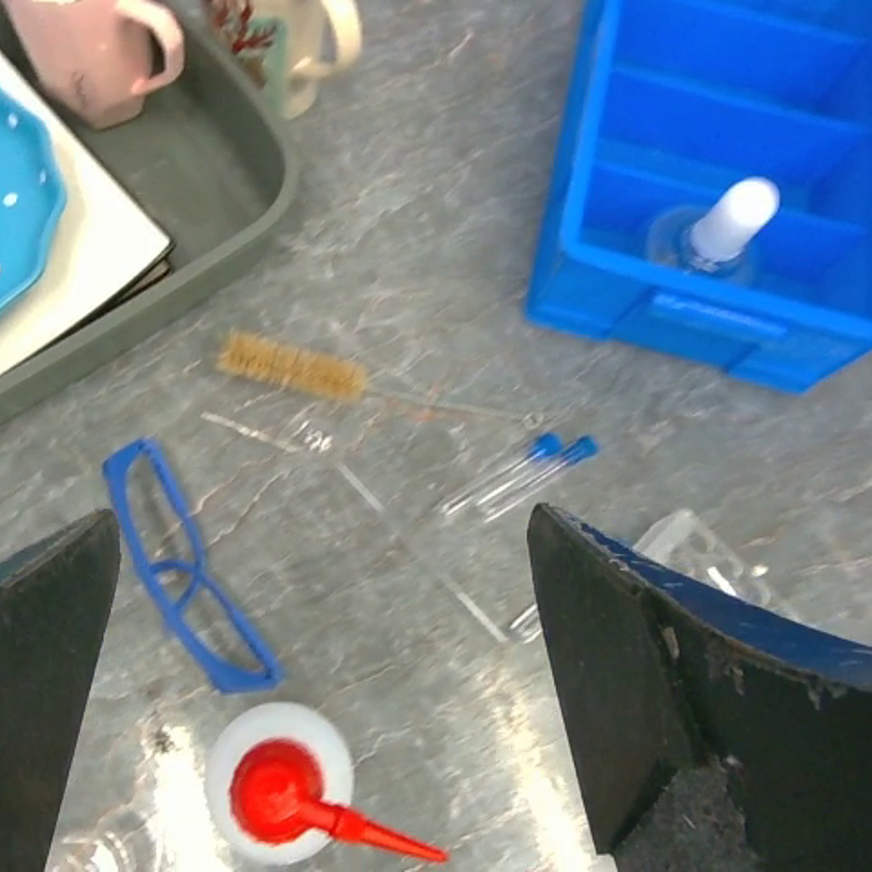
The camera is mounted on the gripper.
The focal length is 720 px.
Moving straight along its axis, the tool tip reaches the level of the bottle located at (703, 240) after 263 millimeters.
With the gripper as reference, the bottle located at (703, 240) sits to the right.
